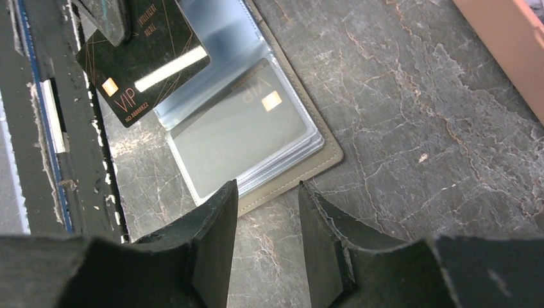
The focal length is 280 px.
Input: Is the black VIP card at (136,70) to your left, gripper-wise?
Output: yes
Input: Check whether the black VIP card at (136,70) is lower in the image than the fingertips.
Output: no
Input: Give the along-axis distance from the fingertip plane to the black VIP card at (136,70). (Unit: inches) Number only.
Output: 2.3
